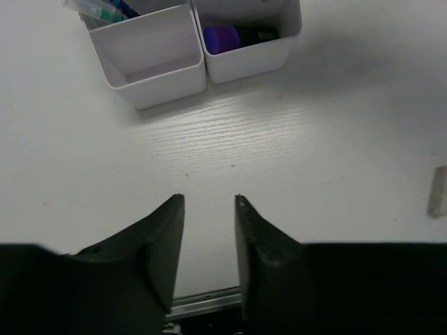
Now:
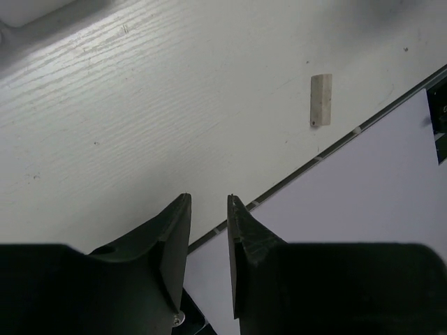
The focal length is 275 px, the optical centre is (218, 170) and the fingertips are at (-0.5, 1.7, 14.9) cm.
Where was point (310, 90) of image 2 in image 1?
[432, 179]
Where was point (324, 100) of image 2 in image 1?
[445, 190]
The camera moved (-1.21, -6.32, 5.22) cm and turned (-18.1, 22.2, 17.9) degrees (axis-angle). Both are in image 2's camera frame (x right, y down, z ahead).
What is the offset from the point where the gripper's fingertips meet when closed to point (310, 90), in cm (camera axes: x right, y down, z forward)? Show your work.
In image 1: (432, 179)
Lens distortion: small
Corrected for the turn = (432, 179) rotated by (18.1, -22.2, -17.9) degrees = (285, 53)
Disparity in y = 53 - 90 = -37 px
Pixels from centre = 53 - 170 = -117 px
Depth = (focal length · move down - pixels from centre · move ahead) / disparity = (275 · (-6.32) - (-117) · 5.22) / (-37) = (-1738 - (-610.74)) / (-37) = -1127.26 / (-37) = 30.5 cm
Right of the camera = (x - centre x) · depth / focal length = (310 - 218) · 30.5 / 275 = 10.2 cm
Down from the camera = (y - centre y) · depth / focal length = (90 - 170) · 30.5 / 275 = -8.9 cm
From the fingertips = (right, down, depth) - fingertips = (10.2, -8.9, 30.5) - (-0.5, 1.7, 14.9) = (10.7, -10.6, 15.6) cm
If I closed now, would that point be between the fingertips? no
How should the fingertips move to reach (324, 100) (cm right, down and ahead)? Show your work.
In image 1: (445, 190)
Lens distortion: small
Corrected for the turn = (445, 190) rotated by (18.1, -22.2, -17.9) degrees = (296, 60)
Disparity in y = 60 - 100 = -40 px
Pixels from centre = 60 - 170 = -110 px
Depth = (focal length · move down - pixels from centre · move ahead) / disparity = (275 · (-6.32) - (-110) · 5.22) / (-40) = (-1738 - (-574.2)) / (-40) = -1163.8 / (-40) = 29.1 cm
Right of the camera ≈ 11.4 cm
Down from the camera ≈ -7.5 cm
From the fingertips = (right, down, depth) - fingertips = (11.4, -7.5, 29.1) - (-0.5, 1.7, 14.9) = (11.9, -9.2, 14.2) cm
If I closed now, would that point be between the fingertips? no
